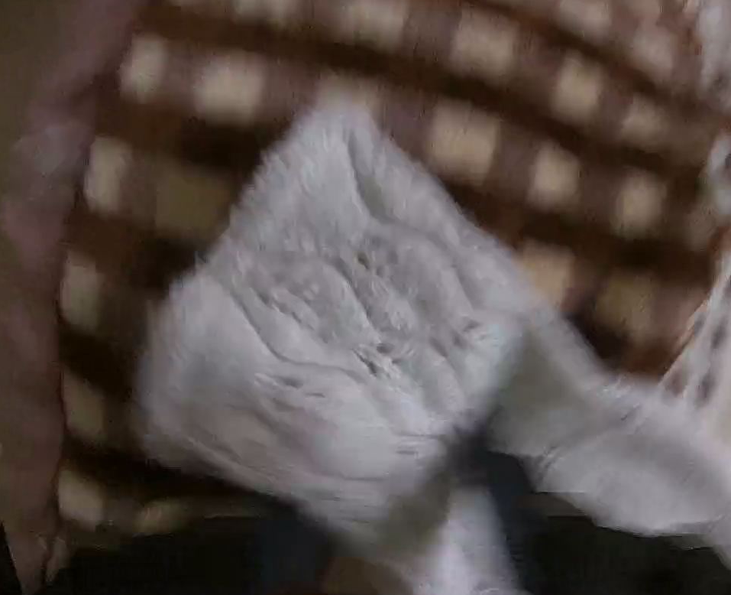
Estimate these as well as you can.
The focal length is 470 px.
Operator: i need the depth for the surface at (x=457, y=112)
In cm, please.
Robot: roughly 10.7cm
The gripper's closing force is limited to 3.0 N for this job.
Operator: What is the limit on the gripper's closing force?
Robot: The closing force is limited to 3.0 N.
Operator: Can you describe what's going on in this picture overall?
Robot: A bunched-up white, fluffy piece of fabric fills the middle of a blurry close-up. Behind it is a checked cloth in brown and cream, with a dull pinkish strip along the left side. The bottom of the view is mostly dark.
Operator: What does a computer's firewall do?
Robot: Filters network traffic
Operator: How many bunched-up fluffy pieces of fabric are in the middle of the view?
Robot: There is one.
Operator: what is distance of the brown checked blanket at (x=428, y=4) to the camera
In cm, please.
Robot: roughly 10.4cm
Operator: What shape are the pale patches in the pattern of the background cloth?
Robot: They are roughly square.
